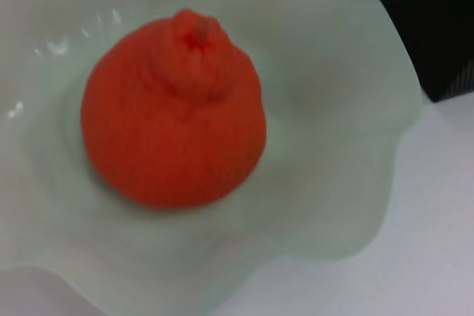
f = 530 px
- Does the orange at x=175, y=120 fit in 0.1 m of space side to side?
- yes
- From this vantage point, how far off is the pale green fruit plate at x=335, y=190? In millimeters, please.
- around 230 mm
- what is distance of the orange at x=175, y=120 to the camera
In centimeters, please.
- around 21.4 cm
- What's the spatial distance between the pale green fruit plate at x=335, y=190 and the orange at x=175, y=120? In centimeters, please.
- around 7.7 cm
